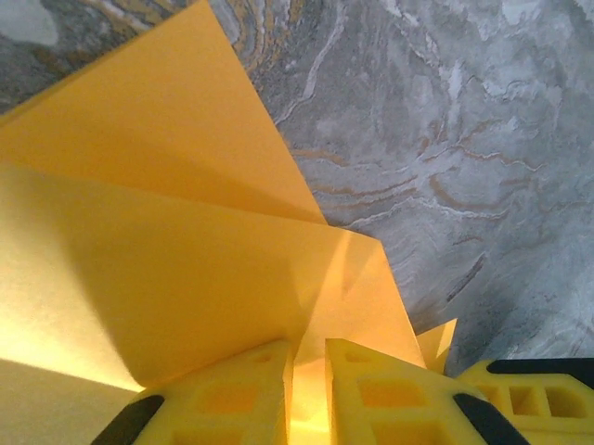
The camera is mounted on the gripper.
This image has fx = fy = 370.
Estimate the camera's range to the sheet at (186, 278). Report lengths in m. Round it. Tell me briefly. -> 0.07 m or so.
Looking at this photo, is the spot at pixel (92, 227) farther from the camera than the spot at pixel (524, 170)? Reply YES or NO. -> NO
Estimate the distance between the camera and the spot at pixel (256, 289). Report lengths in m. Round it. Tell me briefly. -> Approximately 0.08 m.
